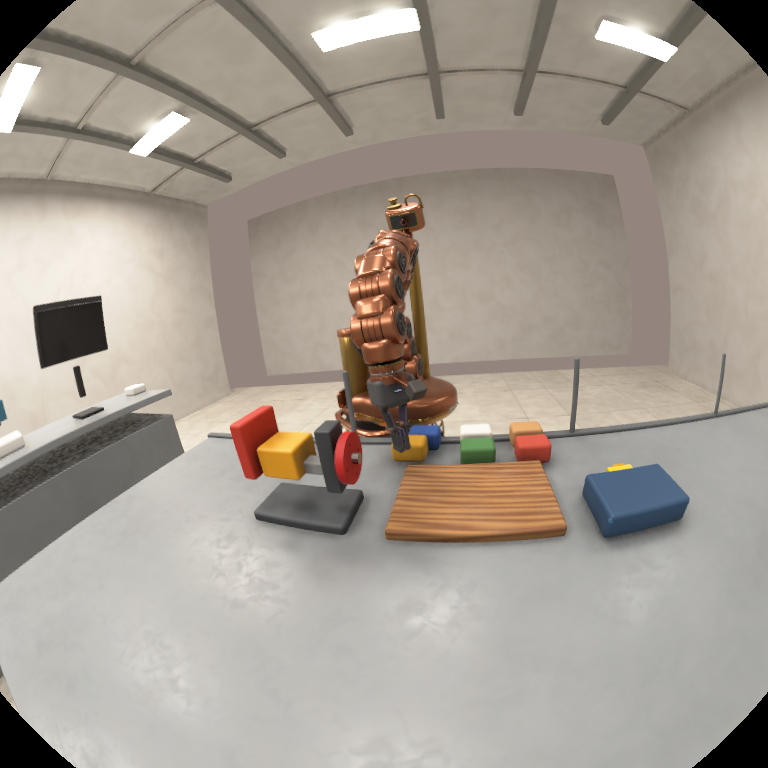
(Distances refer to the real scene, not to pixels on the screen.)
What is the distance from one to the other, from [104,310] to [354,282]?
4.57 metres

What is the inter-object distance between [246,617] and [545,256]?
6341 mm

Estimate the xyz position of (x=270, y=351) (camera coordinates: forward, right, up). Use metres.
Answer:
(6.827, -2.758, 0.790)

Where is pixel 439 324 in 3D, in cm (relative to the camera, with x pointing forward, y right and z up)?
(575.7, 110.5, 118.4)

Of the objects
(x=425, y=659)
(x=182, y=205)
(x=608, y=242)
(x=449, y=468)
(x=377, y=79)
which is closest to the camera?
(x=425, y=659)

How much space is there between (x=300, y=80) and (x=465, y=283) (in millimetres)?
4507

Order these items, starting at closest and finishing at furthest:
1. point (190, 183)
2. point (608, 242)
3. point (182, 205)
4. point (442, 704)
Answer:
1. point (442, 704)
2. point (190, 183)
3. point (182, 205)
4. point (608, 242)

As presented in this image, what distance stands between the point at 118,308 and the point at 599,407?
6.47m

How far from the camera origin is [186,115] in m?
1.84

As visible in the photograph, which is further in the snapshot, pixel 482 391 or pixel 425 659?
pixel 482 391

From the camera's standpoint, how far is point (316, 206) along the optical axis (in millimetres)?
5608

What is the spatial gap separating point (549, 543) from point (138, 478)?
2239 mm

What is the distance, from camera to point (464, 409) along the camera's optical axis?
3343 mm

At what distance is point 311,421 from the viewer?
355.3 cm

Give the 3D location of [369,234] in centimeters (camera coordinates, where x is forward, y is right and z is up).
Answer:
(555.8, -29.7, 306.6)

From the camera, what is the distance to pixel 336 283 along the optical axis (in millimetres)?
6004

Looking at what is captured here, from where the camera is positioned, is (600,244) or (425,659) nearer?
(425,659)

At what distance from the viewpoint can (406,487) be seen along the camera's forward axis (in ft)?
1.82

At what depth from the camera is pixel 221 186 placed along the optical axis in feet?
12.97

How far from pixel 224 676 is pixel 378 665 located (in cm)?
18.9

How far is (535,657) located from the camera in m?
0.20

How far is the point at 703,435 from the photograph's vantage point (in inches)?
18.49

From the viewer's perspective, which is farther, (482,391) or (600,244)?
(600,244)
